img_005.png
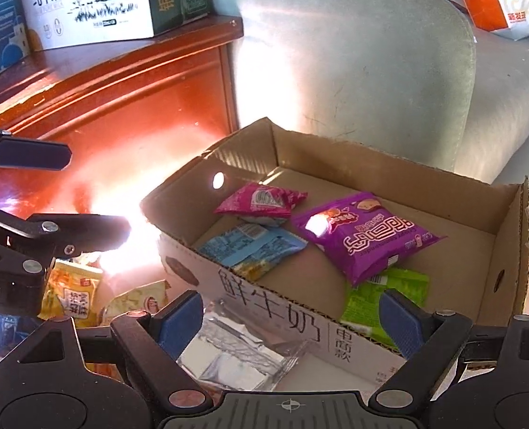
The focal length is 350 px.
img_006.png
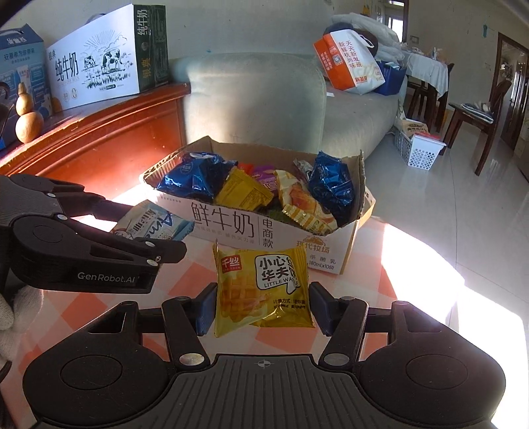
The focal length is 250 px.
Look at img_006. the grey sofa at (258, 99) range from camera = 0.39 m
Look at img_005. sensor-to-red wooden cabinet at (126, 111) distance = 0.39 m
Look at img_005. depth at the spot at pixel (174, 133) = 0.45 m
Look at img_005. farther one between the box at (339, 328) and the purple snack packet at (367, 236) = The purple snack packet
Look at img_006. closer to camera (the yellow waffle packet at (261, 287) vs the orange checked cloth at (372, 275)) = The yellow waffle packet
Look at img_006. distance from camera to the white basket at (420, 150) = 1.16 m
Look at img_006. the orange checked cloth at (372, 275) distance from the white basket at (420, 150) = 1.26 m
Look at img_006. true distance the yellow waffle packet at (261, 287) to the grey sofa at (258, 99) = 0.37 m
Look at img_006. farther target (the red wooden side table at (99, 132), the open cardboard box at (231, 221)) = The red wooden side table
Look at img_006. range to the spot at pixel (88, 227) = 0.12 m
